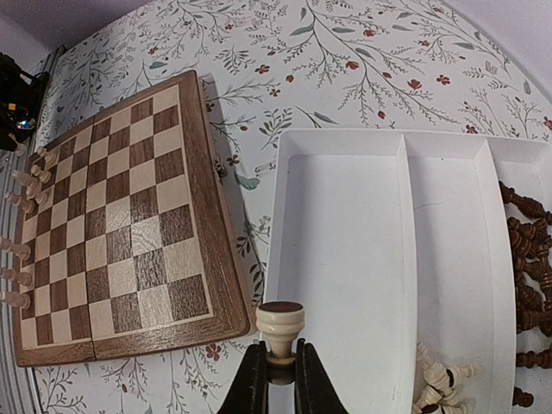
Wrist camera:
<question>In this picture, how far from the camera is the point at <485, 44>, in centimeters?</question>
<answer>roughly 29.5 centimeters</answer>
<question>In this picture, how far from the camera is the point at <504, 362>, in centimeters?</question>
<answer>roughly 14.7 centimeters</answer>
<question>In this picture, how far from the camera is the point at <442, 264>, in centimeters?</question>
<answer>roughly 20.5 centimeters</answer>
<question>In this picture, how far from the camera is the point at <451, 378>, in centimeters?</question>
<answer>roughly 15.9 centimeters</answer>
